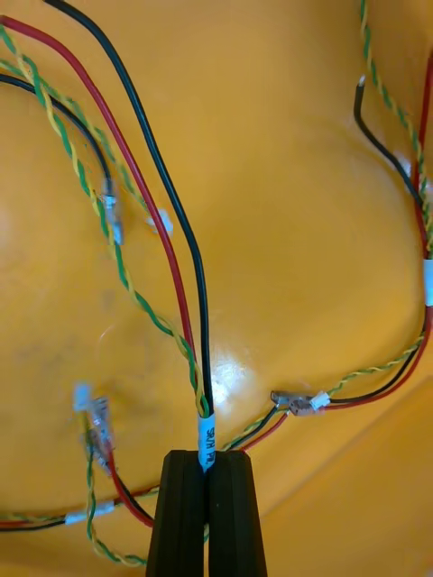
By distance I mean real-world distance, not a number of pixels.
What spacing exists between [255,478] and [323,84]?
18.8 cm

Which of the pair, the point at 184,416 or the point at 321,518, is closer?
the point at 184,416

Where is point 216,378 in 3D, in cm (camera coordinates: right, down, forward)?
(0.3, 4.0, 15.7)

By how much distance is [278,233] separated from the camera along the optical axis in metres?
0.13

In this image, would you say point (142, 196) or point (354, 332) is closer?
point (142, 196)

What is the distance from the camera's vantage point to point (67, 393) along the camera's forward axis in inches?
5.76

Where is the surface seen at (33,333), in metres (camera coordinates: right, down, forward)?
(-0.065, 0.017, 0.132)

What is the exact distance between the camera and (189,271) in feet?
0.44

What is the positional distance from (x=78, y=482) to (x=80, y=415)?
4.3 centimetres

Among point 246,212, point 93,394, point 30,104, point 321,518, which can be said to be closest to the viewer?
point 30,104

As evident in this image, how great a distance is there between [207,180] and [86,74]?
47 mm

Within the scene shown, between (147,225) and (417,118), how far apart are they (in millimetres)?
102

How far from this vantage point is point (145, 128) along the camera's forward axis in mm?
108

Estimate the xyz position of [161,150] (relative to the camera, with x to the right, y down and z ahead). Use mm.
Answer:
(-15, -44, 113)

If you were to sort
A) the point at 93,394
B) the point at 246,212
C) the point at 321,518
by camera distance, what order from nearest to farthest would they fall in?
the point at 246,212
the point at 93,394
the point at 321,518

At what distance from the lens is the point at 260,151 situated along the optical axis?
119 millimetres

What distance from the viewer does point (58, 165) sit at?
0.359 feet

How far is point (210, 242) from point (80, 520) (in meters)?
0.16

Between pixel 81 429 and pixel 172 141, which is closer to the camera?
pixel 172 141

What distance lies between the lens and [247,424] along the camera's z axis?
0.17 meters

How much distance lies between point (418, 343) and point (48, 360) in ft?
0.54

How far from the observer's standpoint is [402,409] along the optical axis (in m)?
0.19

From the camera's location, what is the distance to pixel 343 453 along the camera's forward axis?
0.641ft
